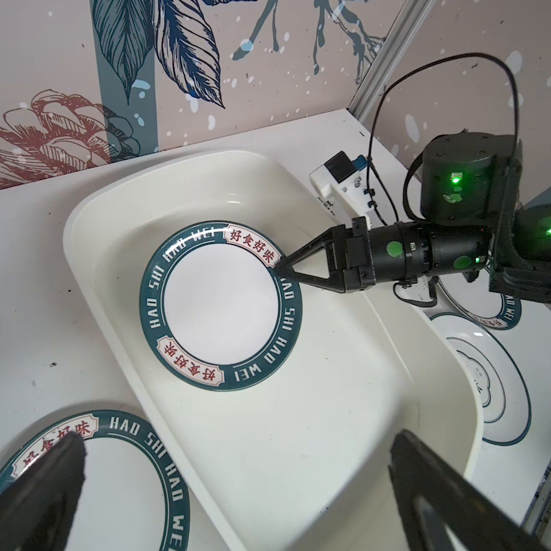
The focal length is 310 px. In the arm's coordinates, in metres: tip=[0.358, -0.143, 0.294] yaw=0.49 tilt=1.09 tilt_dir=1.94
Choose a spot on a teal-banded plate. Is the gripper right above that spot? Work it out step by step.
Teal-banded plate: pixel (132, 513)
Going straight down, the gripper lands at: (171, 486)
Gap right in the picture ≈ -0.034 m
Gap up in the picture ≈ -0.019 m
Picture right, in the arm's axes = (cos(yaw), sin(yaw)) = (cos(0.49), sin(0.49)) = (0.882, 0.471)
Picture up, in the arm's axes = (-sin(yaw), cos(yaw)) = (-0.471, 0.882)
Move = gap right × picture right + gap up × picture up = -0.034 × (0.882, 0.471) + (-0.019) × (-0.471, 0.882) = (-0.021, -0.033) m
Target = tip + move = (0.358, -0.143) + (-0.021, -0.033) = (0.337, -0.176) m
Distance to move = √((-0.021)² + (-0.033)²) = 0.039 m
Lined up (within 0.02 m)? 0.039 ≥ 0.02, so no
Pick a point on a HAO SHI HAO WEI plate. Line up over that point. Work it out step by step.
HAO SHI HAO WEI plate: pixel (221, 312)
Going straight down, the gripper lands at: (171, 486)
Gap right in the picture ≈ 0.038 m
Gap up in the picture ≈ 0.156 m
Picture right, in the arm's axes = (cos(yaw), sin(yaw)) = (cos(0.49), sin(0.49)) = (0.882, 0.471)
Picture up, in the arm's axes = (-sin(yaw), cos(yaw)) = (-0.471, 0.882)
Move = gap right × picture right + gap up × picture up = 0.038 × (0.882, 0.471) + 0.156 × (-0.471, 0.882) = (-0.040, 0.155) m
Target = tip + move = (0.358, -0.143) + (-0.040, 0.155) = (0.318, 0.012) m
Distance to move = √((-0.040)² + 0.155²) = 0.160 m
Lined up to begin with (within 0.02 m)? 0.160 ≥ 0.02, so no
